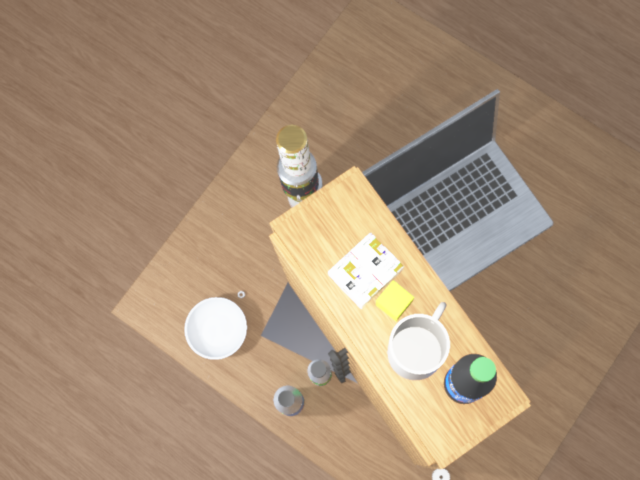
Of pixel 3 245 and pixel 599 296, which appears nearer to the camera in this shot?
pixel 599 296

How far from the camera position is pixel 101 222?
8.695 feet

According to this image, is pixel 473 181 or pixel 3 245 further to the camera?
pixel 3 245

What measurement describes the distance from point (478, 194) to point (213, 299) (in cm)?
58.1

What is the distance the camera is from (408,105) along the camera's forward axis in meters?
1.92

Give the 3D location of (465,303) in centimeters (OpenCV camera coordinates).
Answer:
(29.2, 12.8, 181.0)

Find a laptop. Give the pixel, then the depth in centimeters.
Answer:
(460,195), 185.0 centimeters

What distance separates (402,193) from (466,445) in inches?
25.43

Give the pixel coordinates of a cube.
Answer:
(394, 301)

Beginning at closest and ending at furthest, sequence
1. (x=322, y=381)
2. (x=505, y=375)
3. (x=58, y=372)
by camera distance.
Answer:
(x=505, y=375)
(x=322, y=381)
(x=58, y=372)

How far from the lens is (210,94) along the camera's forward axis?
2.73 meters

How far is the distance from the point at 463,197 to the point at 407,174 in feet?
0.50

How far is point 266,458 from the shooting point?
2469 mm

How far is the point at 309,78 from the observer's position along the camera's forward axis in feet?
6.37

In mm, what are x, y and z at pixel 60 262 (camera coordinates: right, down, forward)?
(-757, 66, 2627)

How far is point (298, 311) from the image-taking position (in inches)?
71.69

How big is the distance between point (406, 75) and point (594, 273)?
1.872 feet

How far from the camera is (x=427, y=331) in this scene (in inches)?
53.80

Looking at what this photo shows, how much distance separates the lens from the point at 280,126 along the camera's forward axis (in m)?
1.92
